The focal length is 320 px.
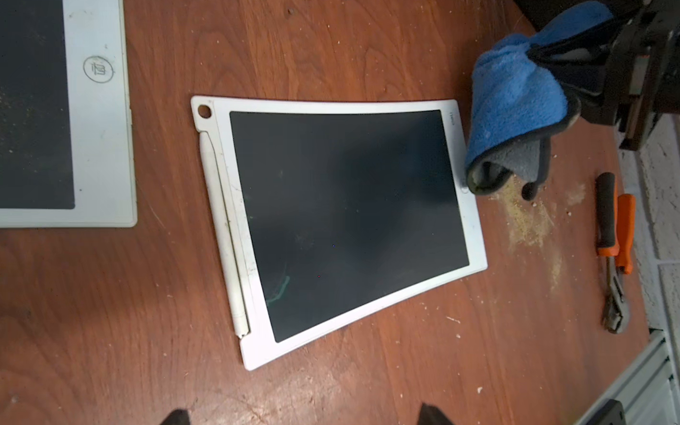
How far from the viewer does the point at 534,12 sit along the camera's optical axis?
1.387ft

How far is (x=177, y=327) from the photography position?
0.168 metres

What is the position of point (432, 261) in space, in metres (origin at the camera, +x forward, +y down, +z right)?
(0.290, 0.041, 0.079)

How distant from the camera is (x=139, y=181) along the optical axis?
0.169 m

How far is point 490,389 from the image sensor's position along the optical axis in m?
0.318

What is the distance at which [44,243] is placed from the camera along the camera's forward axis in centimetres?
14.1

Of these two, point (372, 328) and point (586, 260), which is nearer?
point (372, 328)

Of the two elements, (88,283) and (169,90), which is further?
(169,90)

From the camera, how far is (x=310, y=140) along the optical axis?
0.234 metres

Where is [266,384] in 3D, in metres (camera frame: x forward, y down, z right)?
(0.193, 0.101, -0.047)

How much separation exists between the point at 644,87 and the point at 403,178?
0.558 feet

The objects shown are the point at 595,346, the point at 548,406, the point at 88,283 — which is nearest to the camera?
the point at 88,283

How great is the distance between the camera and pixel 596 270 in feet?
1.550

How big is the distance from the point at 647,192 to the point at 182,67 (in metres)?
0.685

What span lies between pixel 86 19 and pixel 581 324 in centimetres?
56.0

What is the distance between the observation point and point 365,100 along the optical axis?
0.271 m

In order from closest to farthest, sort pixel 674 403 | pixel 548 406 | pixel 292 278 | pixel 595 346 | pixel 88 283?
pixel 88 283 < pixel 292 278 < pixel 548 406 < pixel 595 346 < pixel 674 403

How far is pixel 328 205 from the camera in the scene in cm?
23.5

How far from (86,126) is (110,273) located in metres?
0.072

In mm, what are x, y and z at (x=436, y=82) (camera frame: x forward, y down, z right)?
(323, -113, 88)

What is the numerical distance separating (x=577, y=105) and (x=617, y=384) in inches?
16.24

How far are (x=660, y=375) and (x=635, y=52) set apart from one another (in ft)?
1.793

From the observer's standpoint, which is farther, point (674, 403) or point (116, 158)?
point (674, 403)
